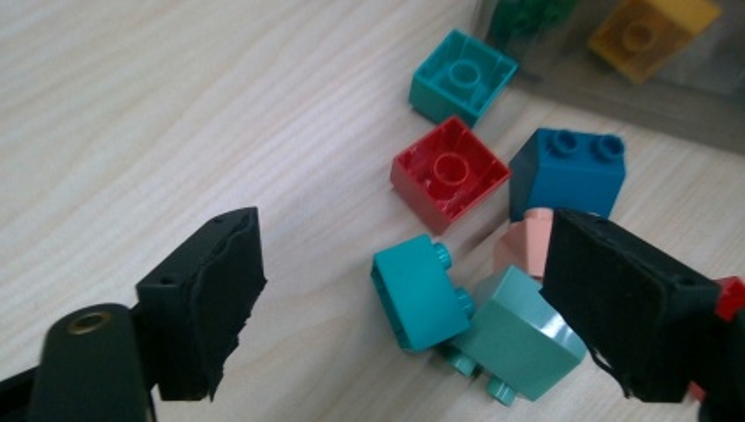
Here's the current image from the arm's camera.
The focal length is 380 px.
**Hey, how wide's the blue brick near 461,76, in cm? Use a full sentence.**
The true width of the blue brick near 461,76 is 3.1 cm.

